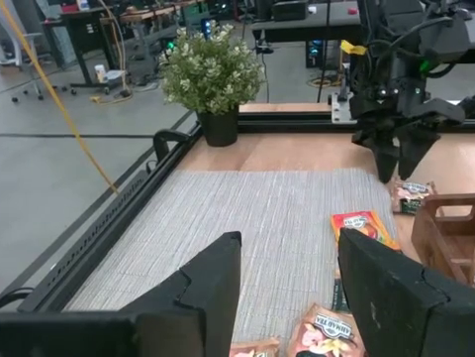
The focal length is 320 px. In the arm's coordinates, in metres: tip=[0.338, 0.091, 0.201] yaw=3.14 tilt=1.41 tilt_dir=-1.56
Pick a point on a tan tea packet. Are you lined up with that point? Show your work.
Tan tea packet: at (326, 336)
Where the gripper would land if it went straight down: below the image
Error right in the image ≈ 0.034 m
Error up in the image ≈ 0.099 m
Image right, in the arm's axes = (cos(yaw), sin(yaw)) = (cos(3.14), sin(3.14)) = (-1.000, 0.002)
Image up, in the arm's axes = (-sin(yaw), cos(yaw)) = (-0.002, -1.000)
Move = error right * image right + error up * image up = 0.034 * (-1.000, 0.002) + 0.099 * (-0.002, -1.000) = (-0.034, -0.099) m
Goal = tip + move = (0.338, 0.091) + (-0.034, -0.099) = (0.304, -0.008) m
Length of the move = sqrt((-0.034)^2 + (-0.099)^2) = 0.105 m
Lined up (within 0.02 m)? 0.105 >= 0.02, so no
